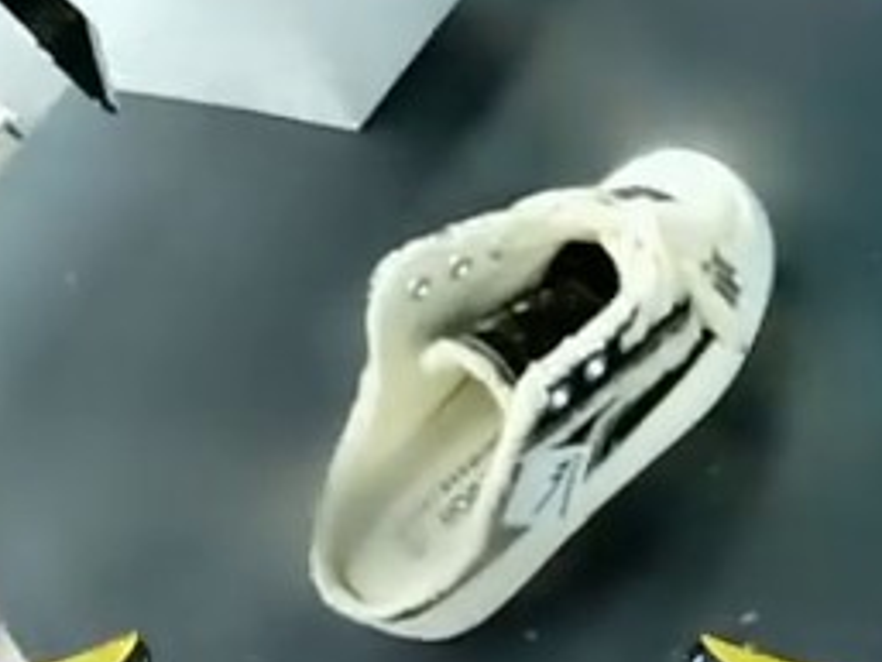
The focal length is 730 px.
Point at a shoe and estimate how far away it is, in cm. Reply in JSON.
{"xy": [502, 461], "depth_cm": 24.0}
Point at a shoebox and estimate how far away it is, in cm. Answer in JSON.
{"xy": [303, 32], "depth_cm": 37.4}
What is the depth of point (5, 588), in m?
0.408
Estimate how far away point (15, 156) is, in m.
0.613
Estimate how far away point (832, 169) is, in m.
0.327
